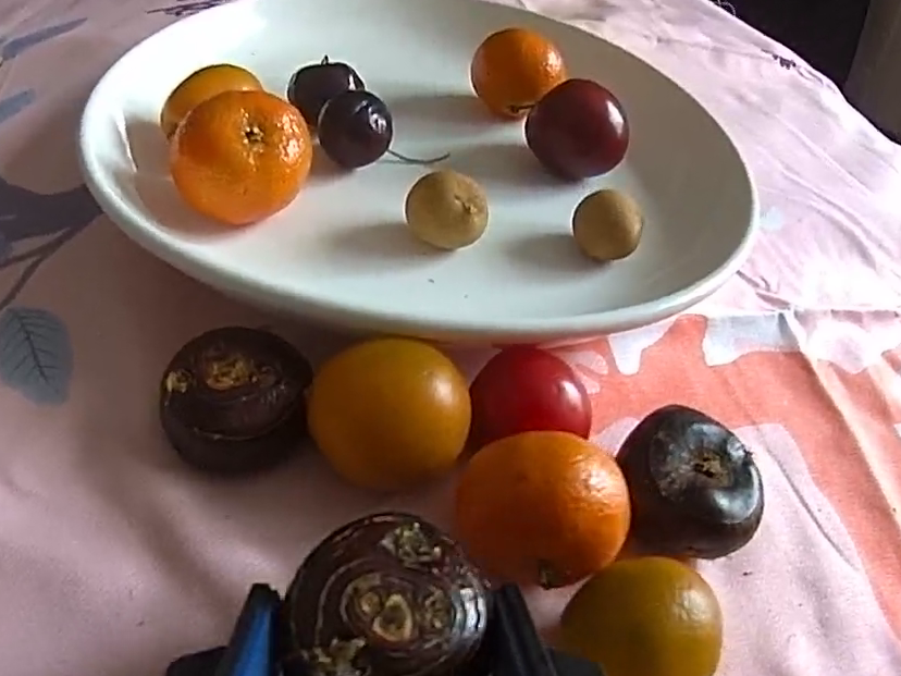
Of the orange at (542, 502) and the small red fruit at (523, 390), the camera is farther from the small red fruit.
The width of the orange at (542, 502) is 3.8 cm.
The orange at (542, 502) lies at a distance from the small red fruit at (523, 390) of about 3.4 cm.
